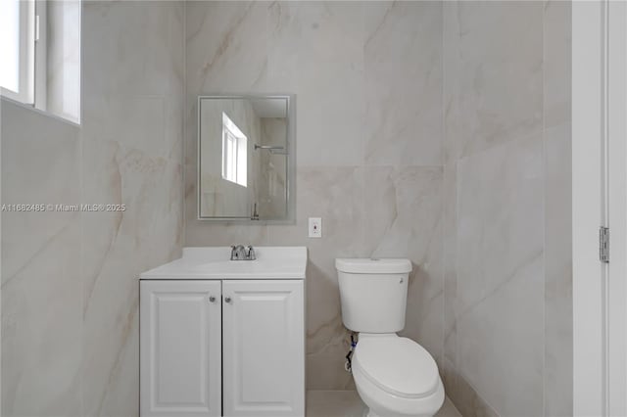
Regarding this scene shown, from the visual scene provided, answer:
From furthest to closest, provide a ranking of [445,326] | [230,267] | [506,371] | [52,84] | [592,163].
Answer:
[445,326] → [230,267] → [506,371] → [52,84] → [592,163]

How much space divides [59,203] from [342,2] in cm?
176

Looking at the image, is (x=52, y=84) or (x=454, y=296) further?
(x=454, y=296)

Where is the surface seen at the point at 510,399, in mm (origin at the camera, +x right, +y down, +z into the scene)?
(738, 716, 1266)

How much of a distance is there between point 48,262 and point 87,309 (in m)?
0.24

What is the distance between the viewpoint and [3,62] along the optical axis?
2.91 feet

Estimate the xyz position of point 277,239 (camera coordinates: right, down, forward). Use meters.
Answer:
(-0.21, 0.18, 1.95)

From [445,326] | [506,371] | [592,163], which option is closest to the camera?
[592,163]

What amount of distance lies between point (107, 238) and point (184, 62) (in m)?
1.20

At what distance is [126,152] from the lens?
1329 mm

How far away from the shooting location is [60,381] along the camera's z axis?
97 centimetres

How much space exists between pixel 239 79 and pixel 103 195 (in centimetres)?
108

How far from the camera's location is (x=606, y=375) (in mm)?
806

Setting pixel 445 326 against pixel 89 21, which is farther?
pixel 445 326

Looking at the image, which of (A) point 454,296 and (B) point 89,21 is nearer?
(B) point 89,21

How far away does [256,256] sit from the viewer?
1.93 m

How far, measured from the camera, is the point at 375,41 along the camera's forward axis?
6.37 feet

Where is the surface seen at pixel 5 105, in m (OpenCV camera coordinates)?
(-0.71, -0.24, 0.78)

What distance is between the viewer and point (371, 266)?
68.4 inches

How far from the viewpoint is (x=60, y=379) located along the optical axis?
3.18 ft

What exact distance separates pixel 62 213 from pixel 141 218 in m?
0.47

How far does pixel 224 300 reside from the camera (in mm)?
1430

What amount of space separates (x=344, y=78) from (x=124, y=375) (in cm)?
178
